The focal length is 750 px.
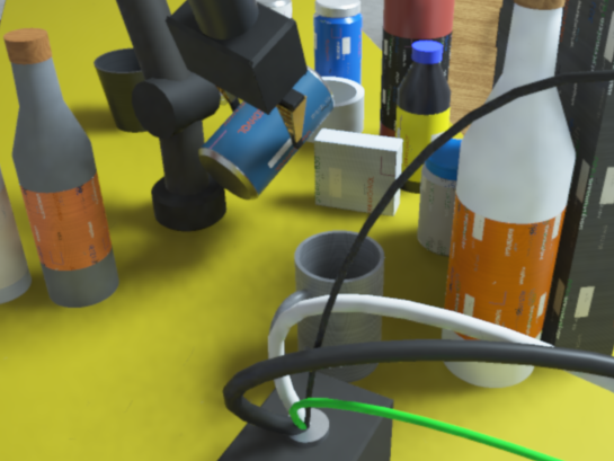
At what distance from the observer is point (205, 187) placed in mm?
759

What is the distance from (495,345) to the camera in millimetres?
348

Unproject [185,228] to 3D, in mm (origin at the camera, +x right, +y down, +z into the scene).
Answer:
(-120, -2, 753)

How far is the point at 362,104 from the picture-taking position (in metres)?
0.918

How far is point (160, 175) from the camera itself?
85.7cm

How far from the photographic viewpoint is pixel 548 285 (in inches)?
20.99

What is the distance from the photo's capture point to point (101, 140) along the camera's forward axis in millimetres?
932

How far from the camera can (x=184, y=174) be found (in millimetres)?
737

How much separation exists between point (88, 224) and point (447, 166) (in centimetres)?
30.9

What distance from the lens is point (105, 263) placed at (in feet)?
2.163

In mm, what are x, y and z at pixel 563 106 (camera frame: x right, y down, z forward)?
(182, -88, 524)

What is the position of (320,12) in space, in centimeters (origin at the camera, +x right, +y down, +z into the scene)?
(1.7, -26.9, 93.2)

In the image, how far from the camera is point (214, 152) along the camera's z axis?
0.645m

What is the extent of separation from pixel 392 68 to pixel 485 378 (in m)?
0.384

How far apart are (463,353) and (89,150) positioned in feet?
1.245
